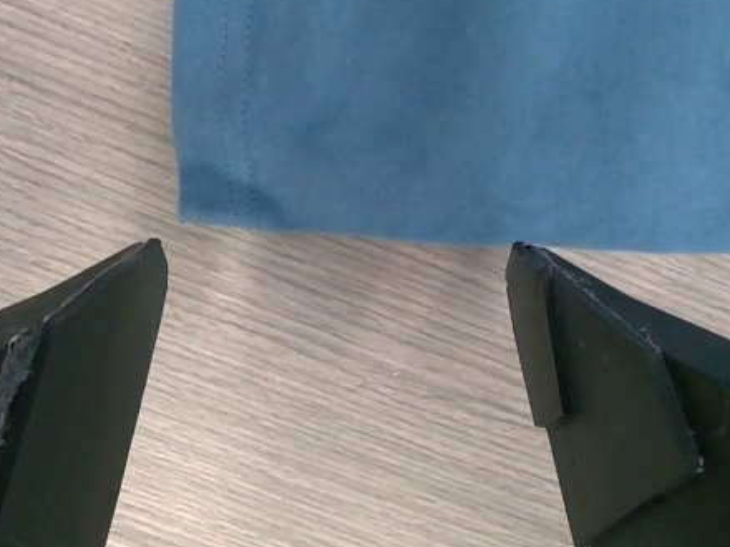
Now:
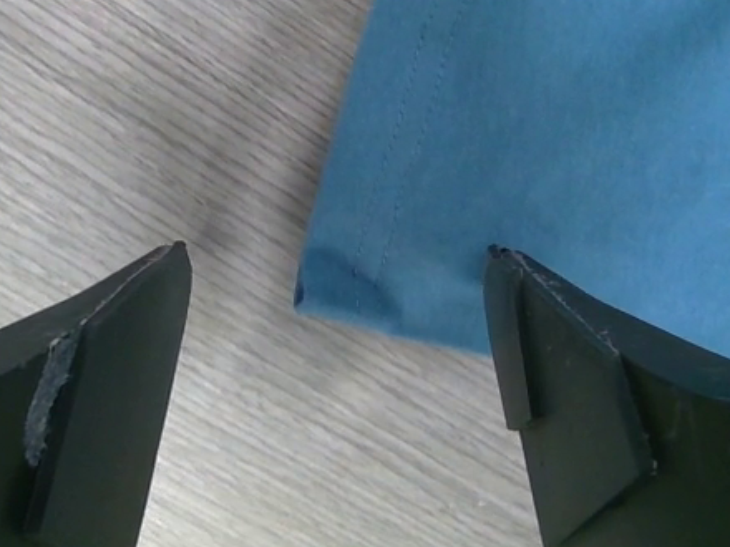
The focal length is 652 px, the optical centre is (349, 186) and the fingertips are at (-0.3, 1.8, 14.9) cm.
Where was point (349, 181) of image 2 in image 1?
[194, 95]
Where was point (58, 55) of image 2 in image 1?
out of view
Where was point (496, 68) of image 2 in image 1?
out of view
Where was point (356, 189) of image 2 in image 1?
[202, 100]
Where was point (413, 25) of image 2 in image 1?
out of view
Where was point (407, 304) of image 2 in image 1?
[284, 200]
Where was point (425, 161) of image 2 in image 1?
[257, 64]
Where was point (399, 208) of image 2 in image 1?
[244, 111]
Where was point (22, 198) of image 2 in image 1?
out of view
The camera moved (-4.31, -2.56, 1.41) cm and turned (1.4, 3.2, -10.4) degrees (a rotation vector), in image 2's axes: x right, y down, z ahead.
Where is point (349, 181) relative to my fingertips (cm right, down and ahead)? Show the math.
Match in image 1: (194, 95)
Lens distortion: small
Without the rotation = (194, 95) rotated by (-1.4, -3.2, 10.4) degrees = (174, 80)
Disparity in x = 174 - 349 = -175 px
Pixels from centre = 174 - 349 = -175 px
Depth = (focal length * move right - pixels from centre * move ahead) / disparity = (652 * (-4.31) - (-175) * 1.41) / (-175) = (-2810.12 - (-246.75)) / (-175) = -2563.37 / (-175) = 14.6 cm
Right of the camera = (x - centre x) * depth / focal length = (349 - 349) * 14.6 / 652 = 0.0 cm
Down from the camera = (y - centre y) * depth / focal length = (181 - 186) * 14.6 / 652 = -0.1 cm
Offset = (right, down, depth) - fingertips = (0.0, -0.1, 14.6) - (-0.3, 1.8, 14.9) = (0.3, -1.9, -0.3) cm
Is that point where the fingertips would close? maybe
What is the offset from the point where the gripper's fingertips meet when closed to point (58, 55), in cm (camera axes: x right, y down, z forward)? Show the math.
Match in image 1: out of view, so can't triangulate
Depth by eye ~ 14.6 cm
Right of the camera = (x - centre x) * depth / focal length = (58 - 349) * 14.6 / 652 = -6.5 cm
Down from the camera = (y - centre y) * depth / focal length = (55 - 186) * 14.6 / 652 = -2.9 cm
Offset = (right, down, depth) - fingertips = (-6.5, -2.9, 14.6) - (-0.3, 1.8, 14.9) = (-6.2, -4.7, -0.3) cm
Is that point where the fingertips would close? no
